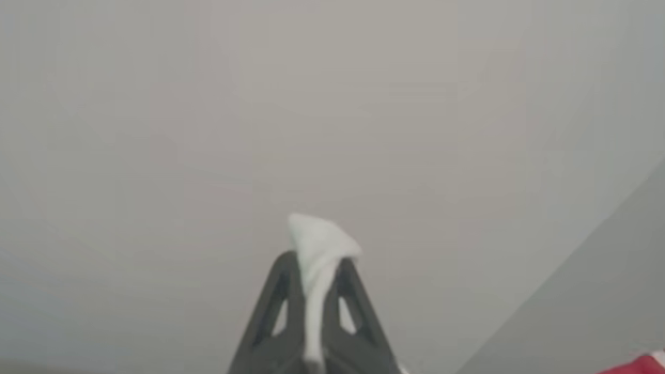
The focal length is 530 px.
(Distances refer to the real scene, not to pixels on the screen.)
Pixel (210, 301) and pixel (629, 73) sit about 0.42 m from each other.
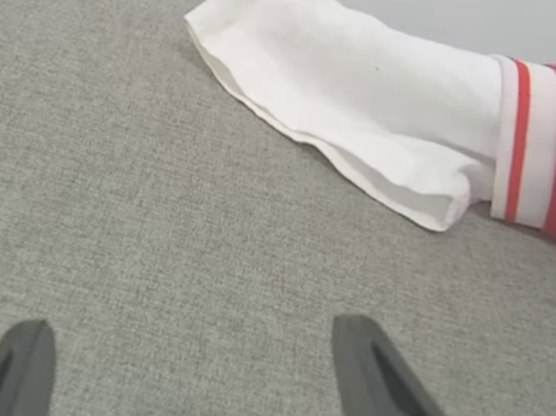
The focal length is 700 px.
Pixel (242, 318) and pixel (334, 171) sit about 0.08 m from each other.
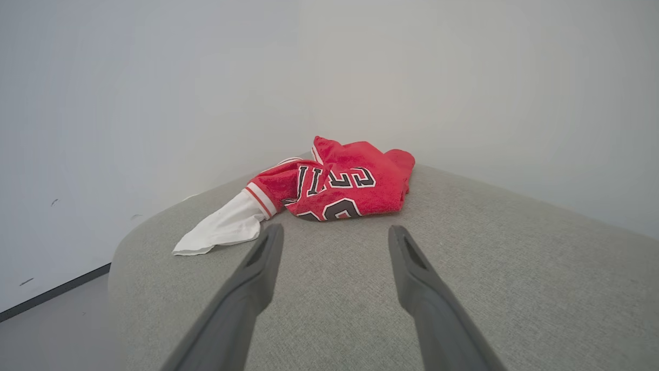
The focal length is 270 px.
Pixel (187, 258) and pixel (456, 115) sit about 0.57 m from each other.
